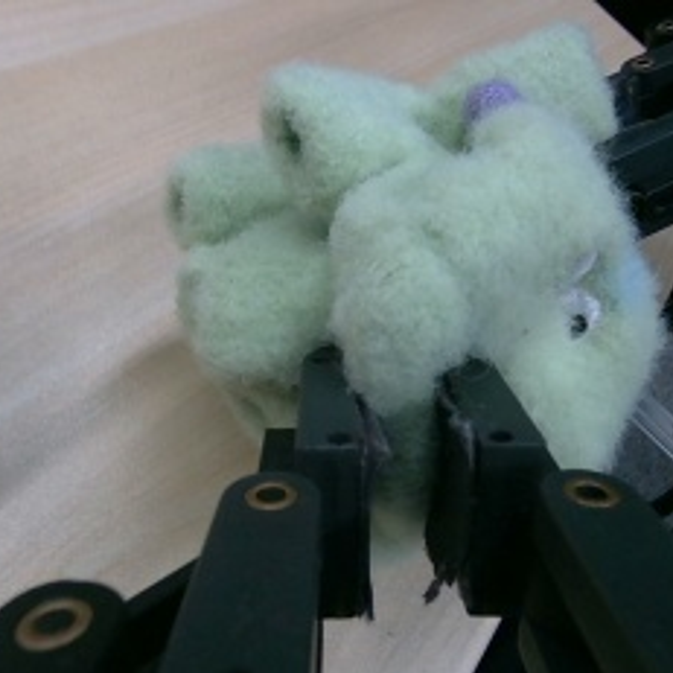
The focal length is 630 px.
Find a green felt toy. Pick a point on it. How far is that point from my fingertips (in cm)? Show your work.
Where the fingertips would meet: pixel (394, 391), depth ≈ 11.4 cm
Green felt toy: pixel (412, 234), depth ≈ 7.6 cm
Ahead = object depth - fingertip depth = 7.6 - 11.4 = -3.8 cm
Right of the fingertips ≈ -0.1 cm
Down from the fingertips ≈ -2.1 cm
Distance = sqrt(ahead^2 + right^2 + down^2) = sqrt((-3.8)^2 + (-0.1)^2 + (-2.1)^2) = 4.3 cm
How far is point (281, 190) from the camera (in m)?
0.099
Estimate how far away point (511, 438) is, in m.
0.066
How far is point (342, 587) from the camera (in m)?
0.070
